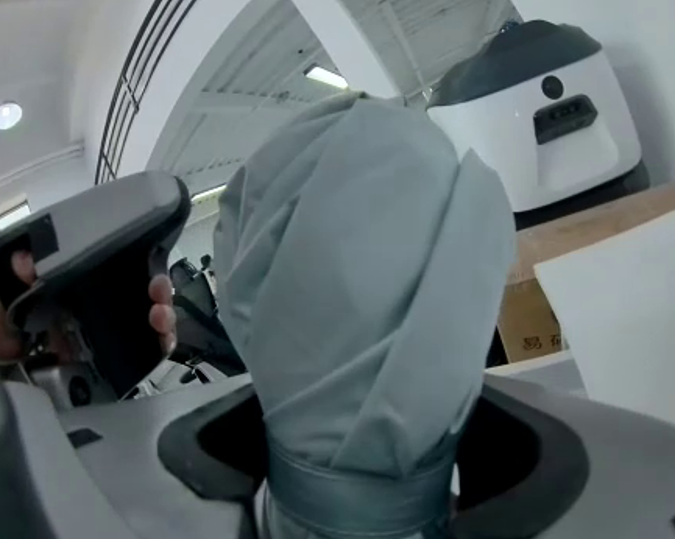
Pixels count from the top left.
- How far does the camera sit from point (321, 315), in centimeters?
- about 6.5 cm
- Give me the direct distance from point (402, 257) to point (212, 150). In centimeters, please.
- about 396.0 cm
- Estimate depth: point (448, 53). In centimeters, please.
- about 322.4 cm
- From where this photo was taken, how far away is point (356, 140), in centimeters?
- about 6.2 cm
